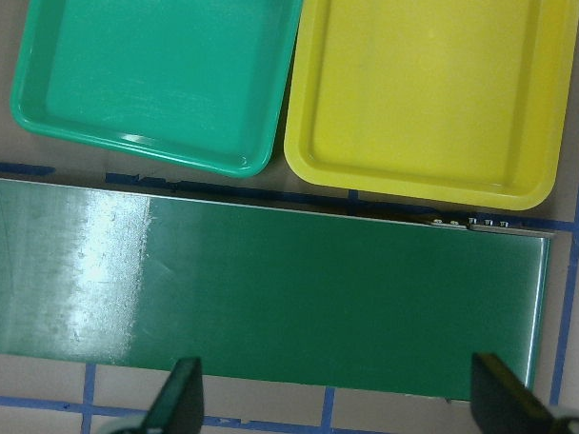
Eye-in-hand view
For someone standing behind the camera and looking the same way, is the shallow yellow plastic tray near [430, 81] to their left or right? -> right
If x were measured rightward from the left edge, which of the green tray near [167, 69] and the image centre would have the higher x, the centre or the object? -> the centre
